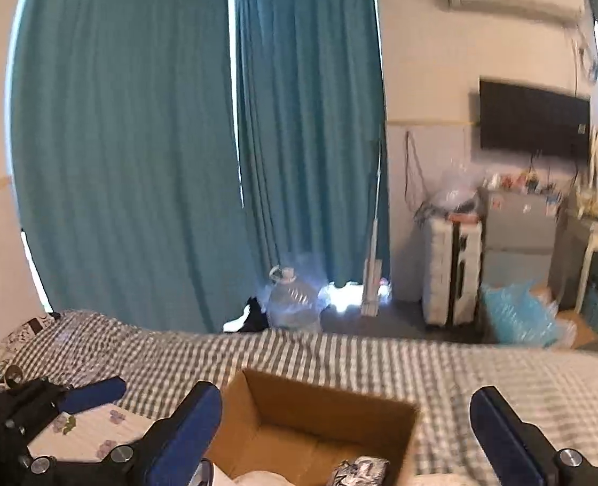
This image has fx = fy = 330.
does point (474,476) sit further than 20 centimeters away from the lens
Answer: Yes
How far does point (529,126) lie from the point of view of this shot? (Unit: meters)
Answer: 1.466 meters
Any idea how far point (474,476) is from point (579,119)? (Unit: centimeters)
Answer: 203.6 centimeters
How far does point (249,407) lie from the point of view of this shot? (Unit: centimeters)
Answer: 39.4 centimeters
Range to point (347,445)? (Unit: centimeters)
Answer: 35.9 centimeters
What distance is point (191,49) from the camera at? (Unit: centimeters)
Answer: 156.2 centimeters
